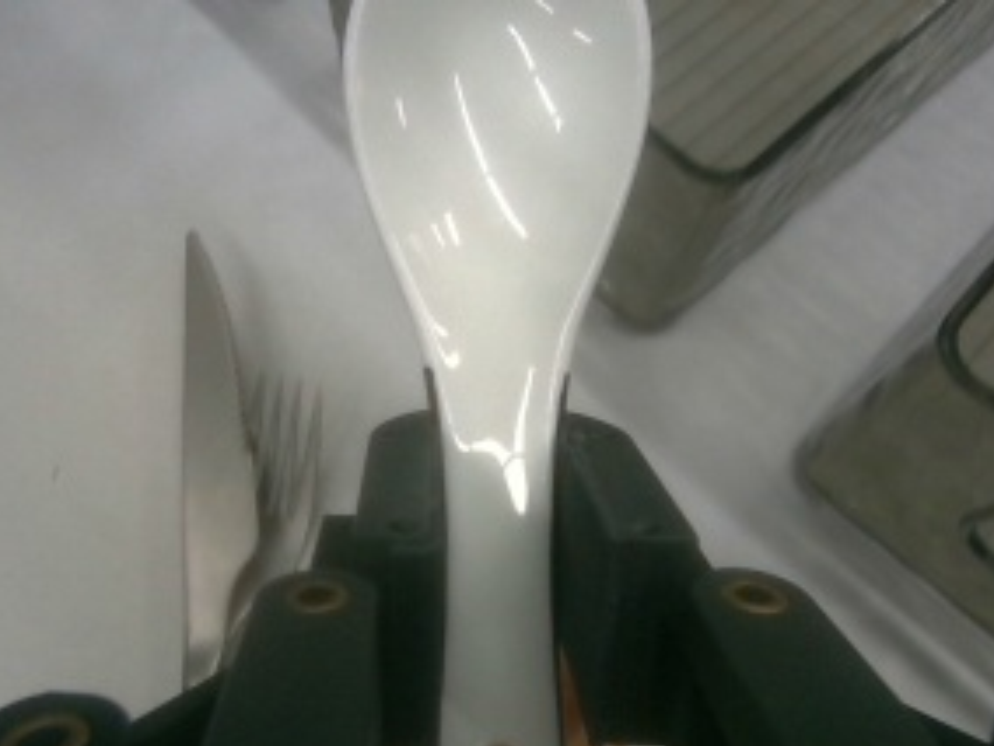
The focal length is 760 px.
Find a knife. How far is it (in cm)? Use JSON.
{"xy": [218, 471], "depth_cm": 20.3}
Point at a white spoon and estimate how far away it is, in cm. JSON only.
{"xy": [495, 85], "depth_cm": 8.4}
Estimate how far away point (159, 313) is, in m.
0.239
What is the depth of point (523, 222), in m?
0.084
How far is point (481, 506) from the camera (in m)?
0.087
